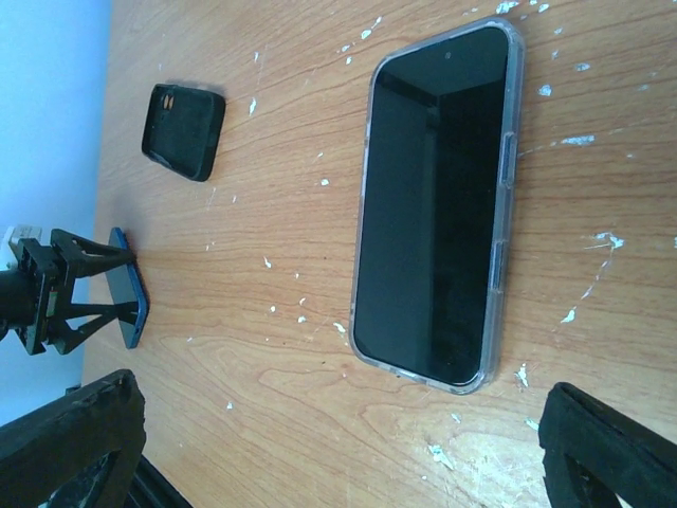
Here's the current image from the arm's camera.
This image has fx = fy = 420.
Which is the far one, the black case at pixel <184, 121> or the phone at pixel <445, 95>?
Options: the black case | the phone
the black case
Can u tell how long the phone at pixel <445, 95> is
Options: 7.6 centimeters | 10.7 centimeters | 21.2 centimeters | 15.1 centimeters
15.1 centimeters
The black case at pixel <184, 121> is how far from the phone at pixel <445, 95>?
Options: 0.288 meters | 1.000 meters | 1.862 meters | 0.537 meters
0.288 meters
